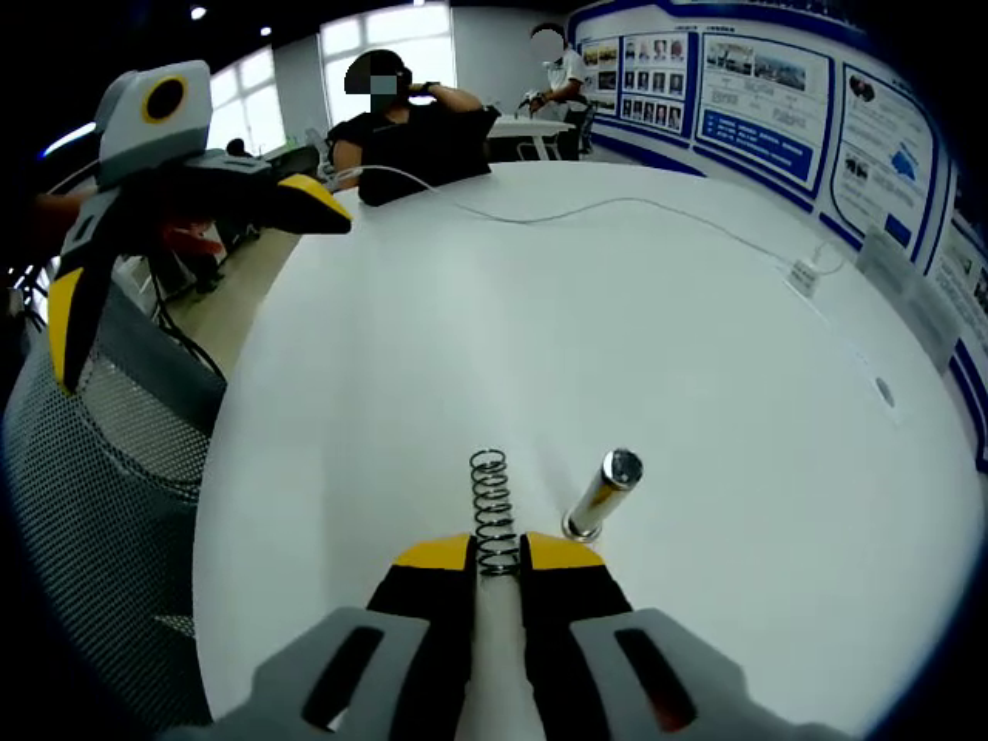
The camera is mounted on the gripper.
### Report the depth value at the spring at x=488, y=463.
14 centimeters

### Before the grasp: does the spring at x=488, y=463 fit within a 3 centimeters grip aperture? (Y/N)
Y

